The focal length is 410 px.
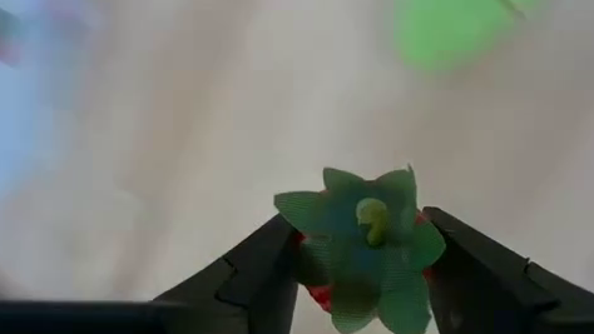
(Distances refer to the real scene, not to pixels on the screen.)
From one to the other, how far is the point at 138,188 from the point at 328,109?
0.469 feet

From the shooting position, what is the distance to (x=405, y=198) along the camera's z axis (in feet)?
0.297

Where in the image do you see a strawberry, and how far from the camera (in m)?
(360, 248), 0.085 m

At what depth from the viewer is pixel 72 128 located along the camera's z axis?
293 millimetres

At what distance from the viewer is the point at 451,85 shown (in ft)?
0.697

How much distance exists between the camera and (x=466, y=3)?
203 millimetres

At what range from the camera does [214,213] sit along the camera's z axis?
26.5cm

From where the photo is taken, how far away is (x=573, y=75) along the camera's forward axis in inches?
7.71

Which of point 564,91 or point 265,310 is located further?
point 564,91

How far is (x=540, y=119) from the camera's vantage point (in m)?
0.204

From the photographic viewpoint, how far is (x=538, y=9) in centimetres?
19.5

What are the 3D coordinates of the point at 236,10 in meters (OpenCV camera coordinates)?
(-0.036, -0.093, 0.241)

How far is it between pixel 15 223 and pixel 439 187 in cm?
31.5

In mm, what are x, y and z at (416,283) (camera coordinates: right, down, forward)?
(26, 25, 86)

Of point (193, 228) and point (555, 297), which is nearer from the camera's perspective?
point (555, 297)

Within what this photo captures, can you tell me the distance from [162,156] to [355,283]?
0.212 metres

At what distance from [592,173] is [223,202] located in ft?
0.687

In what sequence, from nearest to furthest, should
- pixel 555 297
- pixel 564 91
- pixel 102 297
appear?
pixel 555 297 < pixel 564 91 < pixel 102 297
